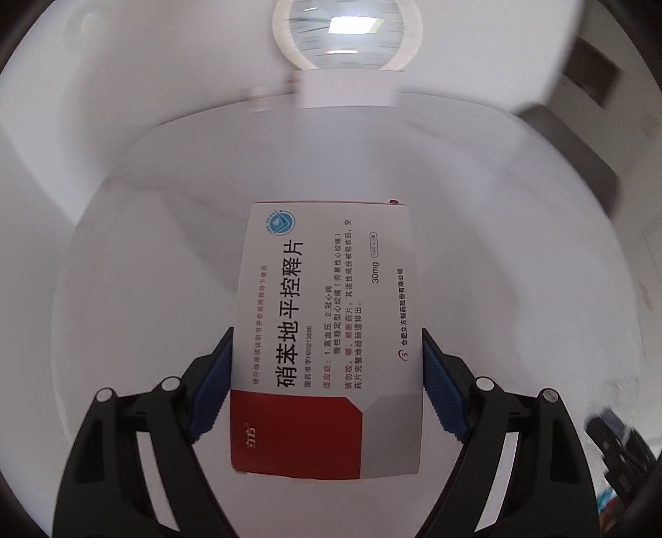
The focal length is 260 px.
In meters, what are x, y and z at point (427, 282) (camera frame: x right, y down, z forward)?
(0.115, 0.015, 0.273)

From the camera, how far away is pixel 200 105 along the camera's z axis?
384 mm

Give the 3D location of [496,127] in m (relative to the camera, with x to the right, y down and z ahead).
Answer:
(0.434, -0.362, 0.466)

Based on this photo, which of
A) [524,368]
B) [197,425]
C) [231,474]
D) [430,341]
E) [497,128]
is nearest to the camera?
[197,425]

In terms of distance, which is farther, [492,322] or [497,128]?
[497,128]

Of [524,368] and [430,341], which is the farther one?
[524,368]

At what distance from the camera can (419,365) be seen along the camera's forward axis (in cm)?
10.1

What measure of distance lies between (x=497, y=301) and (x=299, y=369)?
0.910 ft

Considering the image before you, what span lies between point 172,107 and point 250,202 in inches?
12.48

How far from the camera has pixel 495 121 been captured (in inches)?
19.05

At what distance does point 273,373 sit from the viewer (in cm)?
10.2

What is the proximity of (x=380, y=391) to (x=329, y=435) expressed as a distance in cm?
2.9

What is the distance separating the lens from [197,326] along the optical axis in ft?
0.791

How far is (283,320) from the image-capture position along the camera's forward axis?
0.363 feet

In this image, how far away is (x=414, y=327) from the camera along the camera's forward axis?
0.108 metres

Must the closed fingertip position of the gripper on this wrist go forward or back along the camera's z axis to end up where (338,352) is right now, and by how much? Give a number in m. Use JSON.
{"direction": "back", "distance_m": 0.025}

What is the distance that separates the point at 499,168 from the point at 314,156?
1.171ft

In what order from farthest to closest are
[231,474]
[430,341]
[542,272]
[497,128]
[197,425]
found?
[497,128] → [542,272] → [231,474] → [430,341] → [197,425]

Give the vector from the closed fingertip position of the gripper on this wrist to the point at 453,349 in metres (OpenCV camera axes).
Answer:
(0.137, 0.050, 0.109)

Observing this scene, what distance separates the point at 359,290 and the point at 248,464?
0.316 feet

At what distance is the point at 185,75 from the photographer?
30.9 cm

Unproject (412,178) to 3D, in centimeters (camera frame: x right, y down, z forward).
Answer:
(12.7, -13.5, 34.6)

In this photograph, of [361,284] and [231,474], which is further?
[231,474]

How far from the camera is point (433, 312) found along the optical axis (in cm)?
25.8

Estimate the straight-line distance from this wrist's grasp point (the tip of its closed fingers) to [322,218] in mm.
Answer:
62

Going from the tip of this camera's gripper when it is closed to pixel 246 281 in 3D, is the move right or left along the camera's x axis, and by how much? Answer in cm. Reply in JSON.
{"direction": "left", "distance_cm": 3.8}

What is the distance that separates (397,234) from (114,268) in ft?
1.175
